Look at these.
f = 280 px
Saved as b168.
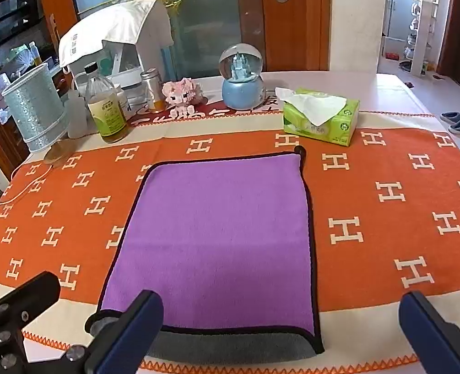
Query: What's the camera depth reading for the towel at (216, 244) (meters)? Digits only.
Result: 0.385
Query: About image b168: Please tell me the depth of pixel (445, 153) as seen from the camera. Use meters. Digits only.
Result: 0.442
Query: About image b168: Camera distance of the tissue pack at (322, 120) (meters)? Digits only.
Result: 0.460
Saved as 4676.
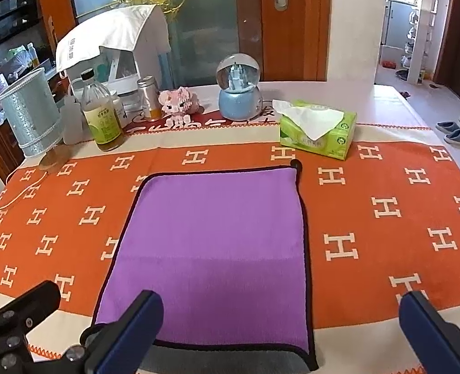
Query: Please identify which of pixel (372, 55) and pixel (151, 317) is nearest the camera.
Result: pixel (151, 317)
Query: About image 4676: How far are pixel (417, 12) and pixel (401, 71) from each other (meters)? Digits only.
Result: 0.786
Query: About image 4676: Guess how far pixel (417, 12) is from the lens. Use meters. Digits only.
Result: 1.942
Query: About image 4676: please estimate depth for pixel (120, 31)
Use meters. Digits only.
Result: 0.589
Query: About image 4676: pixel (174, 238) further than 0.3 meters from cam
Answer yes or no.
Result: Yes
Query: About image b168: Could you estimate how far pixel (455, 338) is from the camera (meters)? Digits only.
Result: 0.060
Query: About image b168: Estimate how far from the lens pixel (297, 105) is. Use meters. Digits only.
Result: 0.481
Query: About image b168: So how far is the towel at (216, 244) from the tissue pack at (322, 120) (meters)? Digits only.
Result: 0.274
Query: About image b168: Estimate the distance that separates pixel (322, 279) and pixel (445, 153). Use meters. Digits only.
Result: 0.391
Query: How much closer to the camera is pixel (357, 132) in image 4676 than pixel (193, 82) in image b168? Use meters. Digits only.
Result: 0.088
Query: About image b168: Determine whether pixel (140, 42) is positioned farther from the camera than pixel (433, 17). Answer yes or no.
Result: No
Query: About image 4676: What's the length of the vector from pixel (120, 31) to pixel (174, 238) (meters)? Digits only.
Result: 0.538
